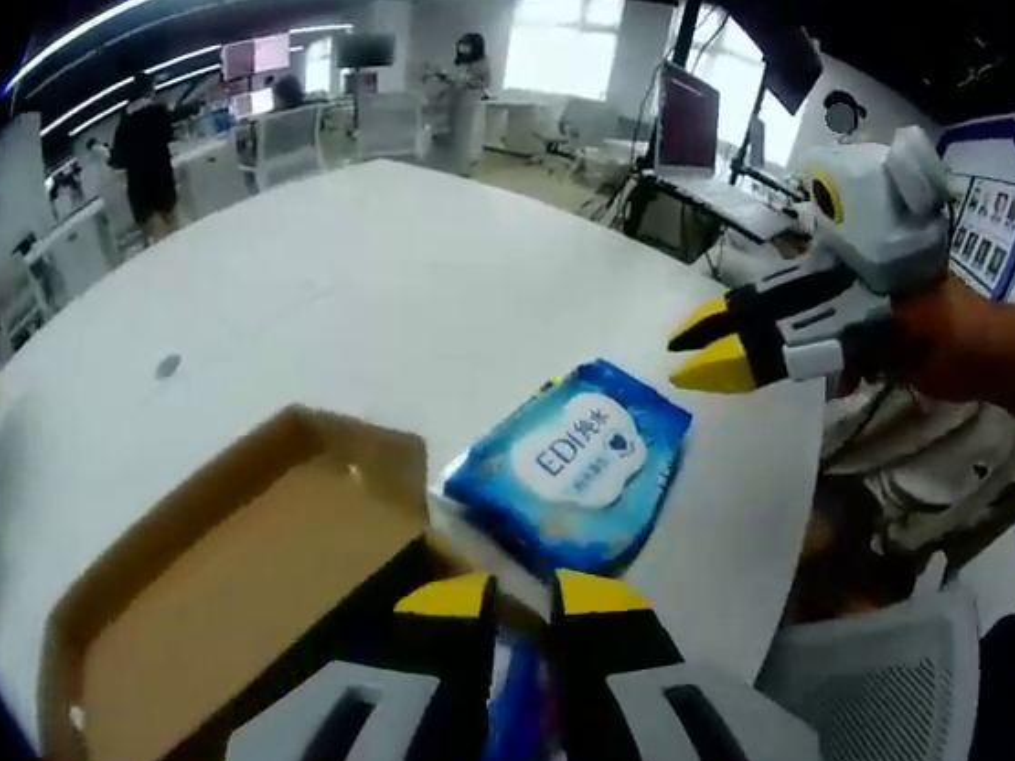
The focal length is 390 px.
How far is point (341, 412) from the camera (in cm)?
29.7
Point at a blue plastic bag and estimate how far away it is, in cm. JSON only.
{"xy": [569, 480], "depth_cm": 24.1}
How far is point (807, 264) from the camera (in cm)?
17.5
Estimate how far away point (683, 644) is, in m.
0.204
